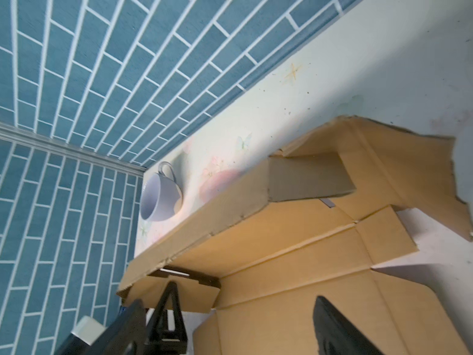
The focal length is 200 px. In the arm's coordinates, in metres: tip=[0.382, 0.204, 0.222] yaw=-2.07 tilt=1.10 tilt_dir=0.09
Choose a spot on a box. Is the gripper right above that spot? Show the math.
Box: pixel (288, 238)
Going straight down, the gripper lands at: (365, 289)
Offset right in the picture ≈ -0.069 m
Offset up in the picture ≈ 0.056 m
Picture right, in the arm's axes = (cos(yaw), sin(yaw)) = (cos(-2.07), sin(-2.07)) = (-0.479, -0.878)
Picture up, in the arm's axes = (-sin(yaw), cos(yaw)) = (0.878, -0.479)
Move = offset right · picture right + offset up · picture up = -0.069 · (-0.479, -0.878) + 0.056 · (0.878, -0.479) = (0.082, 0.034) m
Target = tip + move = (0.382, 0.204) + (0.082, 0.034) = (0.464, 0.238) m
Distance to move = √(0.082² + 0.034²) = 0.089 m
Lined up (within 0.02 m)? 0.089 ≥ 0.02, so no
